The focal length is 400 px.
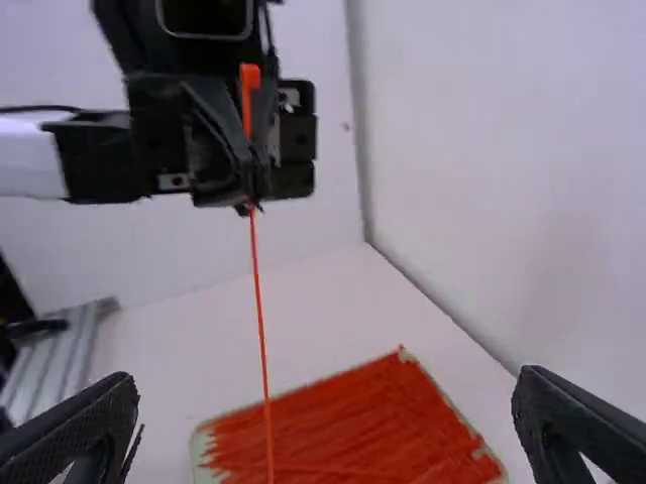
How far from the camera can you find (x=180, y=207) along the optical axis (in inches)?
33.47

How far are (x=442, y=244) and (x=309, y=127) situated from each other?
57.6cm

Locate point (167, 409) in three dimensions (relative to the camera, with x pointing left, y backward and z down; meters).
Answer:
(0.253, -0.633, 0.263)

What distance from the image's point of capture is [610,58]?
1.311 ft

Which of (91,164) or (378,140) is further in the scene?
(378,140)

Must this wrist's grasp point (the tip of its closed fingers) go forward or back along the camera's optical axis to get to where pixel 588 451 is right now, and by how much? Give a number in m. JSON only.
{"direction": "back", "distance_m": 0.025}

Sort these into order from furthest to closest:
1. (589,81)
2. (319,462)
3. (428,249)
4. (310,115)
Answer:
(428,249) > (319,462) > (589,81) > (310,115)

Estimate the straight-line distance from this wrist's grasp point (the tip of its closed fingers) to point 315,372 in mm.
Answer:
603

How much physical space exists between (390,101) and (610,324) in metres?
0.554

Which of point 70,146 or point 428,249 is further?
point 428,249

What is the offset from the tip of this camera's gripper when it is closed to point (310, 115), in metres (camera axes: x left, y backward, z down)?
(0.009, -0.141, -0.113)

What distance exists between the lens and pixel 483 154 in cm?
59.7

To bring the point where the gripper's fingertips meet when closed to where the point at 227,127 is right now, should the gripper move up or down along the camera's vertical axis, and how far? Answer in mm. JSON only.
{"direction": "up", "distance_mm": 86}

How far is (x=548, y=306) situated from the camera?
551 millimetres

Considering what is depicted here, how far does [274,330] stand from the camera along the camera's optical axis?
2.550 ft

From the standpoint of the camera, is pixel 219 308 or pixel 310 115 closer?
pixel 310 115

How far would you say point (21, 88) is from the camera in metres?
0.670

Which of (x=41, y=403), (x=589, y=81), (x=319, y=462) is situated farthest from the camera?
(x=41, y=403)

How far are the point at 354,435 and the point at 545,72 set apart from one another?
1.724 feet

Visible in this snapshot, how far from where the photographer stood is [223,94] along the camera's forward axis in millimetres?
185

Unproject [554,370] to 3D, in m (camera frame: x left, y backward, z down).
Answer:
(-0.334, -0.569, 0.180)

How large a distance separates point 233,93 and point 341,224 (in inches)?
32.44

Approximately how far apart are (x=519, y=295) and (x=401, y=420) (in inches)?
10.18

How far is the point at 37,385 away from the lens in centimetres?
65.9

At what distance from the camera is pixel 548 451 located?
82mm

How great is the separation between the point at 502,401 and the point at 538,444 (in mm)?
576

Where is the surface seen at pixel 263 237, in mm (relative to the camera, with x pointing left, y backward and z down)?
(145, -952, -22)
